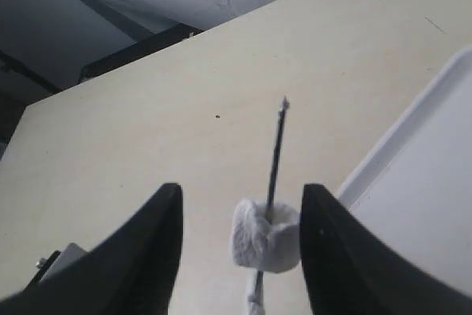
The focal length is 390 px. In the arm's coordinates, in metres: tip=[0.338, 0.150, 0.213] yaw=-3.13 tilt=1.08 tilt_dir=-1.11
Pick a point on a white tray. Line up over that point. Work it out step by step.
White tray: at (423, 190)
Spot straight below the gripper: (444, 295)
Gap right in the image: about 0.003 m
Gap up in the image: about 0.076 m
Image right, in the arm's axes = (cos(yaw), sin(yaw)) = (cos(-3.13), sin(-3.13)) = (-1.000, -0.012)
Image up, in the arm's axes = (-sin(yaw), cos(yaw)) = (0.012, -1.000)
Move = gap right * image right + gap up * image up = 0.003 * (-1.000, -0.012) + 0.076 * (0.012, -1.000) = (-0.002, -0.076) m
New position = tip + move = (0.338, 0.150) + (-0.002, -0.076) = (0.336, 0.074) m
Distance to move = sqrt((-0.002)^2 + (-0.076)^2) = 0.076 m
Lined up to begin with (within 0.02 m)? 0.076 >= 0.02, so no
